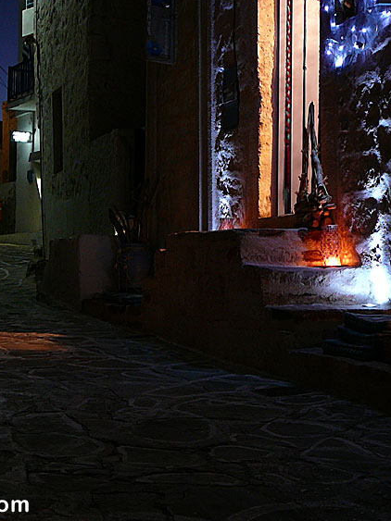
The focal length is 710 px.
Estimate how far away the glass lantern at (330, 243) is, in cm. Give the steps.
Endpoints: (330, 224), (331, 266)
Physical size: about 31.5 cm
Size in pixels = sqrt((331 - 330)^2 + (266 - 224)^2) = 42 px
Depth = focal length * physical size / size in pixels = 710 * 31.5 / 42 = 532.5 cm
